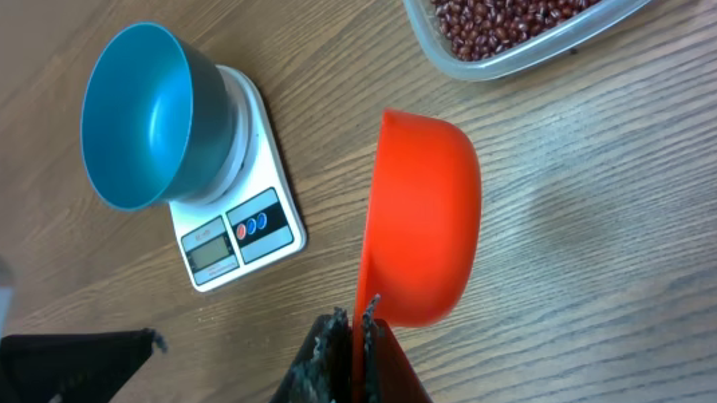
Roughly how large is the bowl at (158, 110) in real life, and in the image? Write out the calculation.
Actual size: about 16.3 cm
Edge pixels: (130, 25), (175, 199)
Apparent size = sqrt((175 - 130)^2 + (199 - 25)^2) = 180 px
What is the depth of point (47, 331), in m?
0.63
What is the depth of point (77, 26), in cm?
63.6
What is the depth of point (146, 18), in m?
0.56
